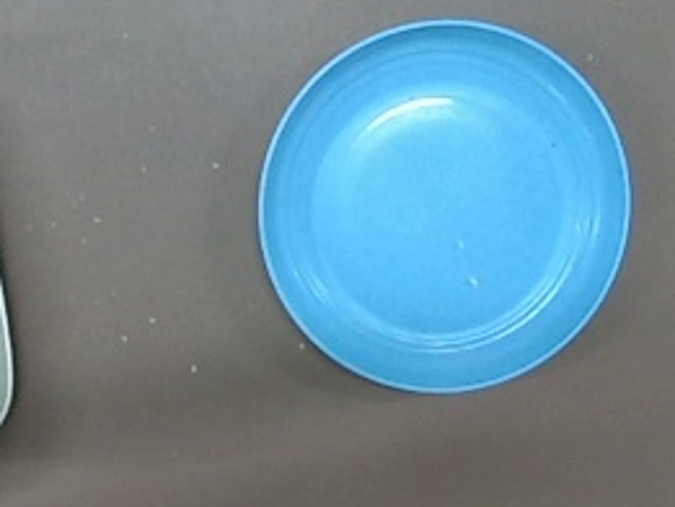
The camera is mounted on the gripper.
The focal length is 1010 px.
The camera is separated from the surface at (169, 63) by twenty-two inches.
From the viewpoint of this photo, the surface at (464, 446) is twenty-three inches away.
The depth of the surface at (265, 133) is twenty-two inches.
